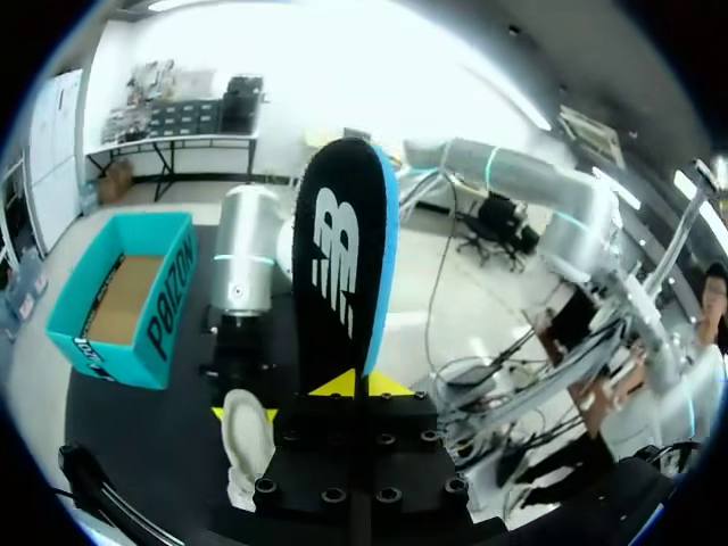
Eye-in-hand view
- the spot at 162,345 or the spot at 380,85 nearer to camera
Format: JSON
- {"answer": "spot at 162,345"}
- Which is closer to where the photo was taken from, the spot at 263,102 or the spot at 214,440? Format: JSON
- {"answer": "spot at 214,440"}
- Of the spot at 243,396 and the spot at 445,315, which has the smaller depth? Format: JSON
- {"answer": "spot at 243,396"}
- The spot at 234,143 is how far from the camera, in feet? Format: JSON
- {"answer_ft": 7.2}
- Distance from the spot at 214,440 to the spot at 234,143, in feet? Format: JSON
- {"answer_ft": 9.7}
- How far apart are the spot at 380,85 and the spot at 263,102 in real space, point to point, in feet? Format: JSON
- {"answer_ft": 4.6}
